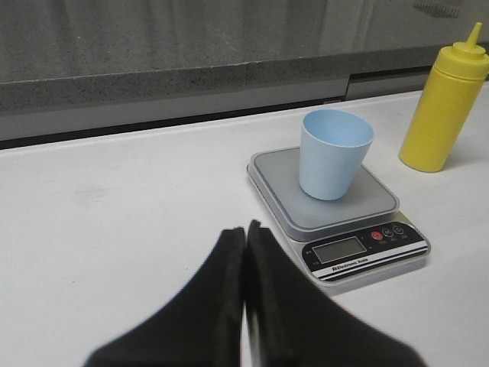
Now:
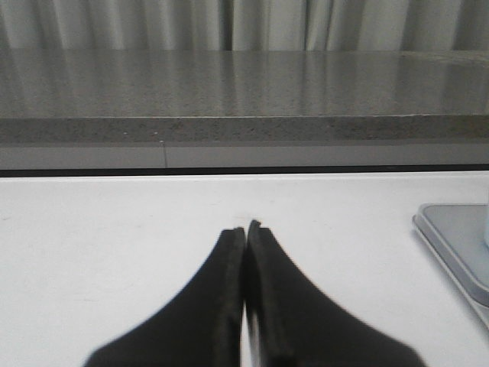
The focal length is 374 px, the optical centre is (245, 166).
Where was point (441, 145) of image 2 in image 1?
[274, 88]
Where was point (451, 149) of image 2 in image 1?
[283, 90]
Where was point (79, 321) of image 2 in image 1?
out of view
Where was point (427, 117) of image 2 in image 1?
[259, 64]
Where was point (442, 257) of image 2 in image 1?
[267, 202]
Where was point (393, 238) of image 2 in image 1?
[231, 188]
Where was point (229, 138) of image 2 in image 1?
[57, 102]
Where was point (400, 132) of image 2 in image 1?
[237, 80]
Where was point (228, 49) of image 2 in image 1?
out of view
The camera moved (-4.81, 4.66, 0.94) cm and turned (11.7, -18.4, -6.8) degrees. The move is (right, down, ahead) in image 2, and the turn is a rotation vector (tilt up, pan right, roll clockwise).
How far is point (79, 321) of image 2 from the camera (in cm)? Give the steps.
Same point in image 1: out of view, so can't triangulate
Estimated depth ≈ 33.0 cm
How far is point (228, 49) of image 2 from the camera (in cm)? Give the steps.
Same point in image 1: out of view, so can't triangulate
Estimated depth ≈ 113.6 cm
